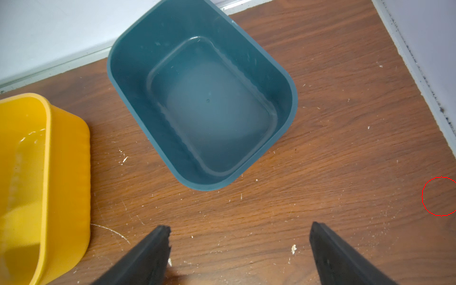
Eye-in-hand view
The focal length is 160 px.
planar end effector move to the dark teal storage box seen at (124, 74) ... 6 inches to the left, then 3 inches up.
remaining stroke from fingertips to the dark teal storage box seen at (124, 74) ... 7 inches.
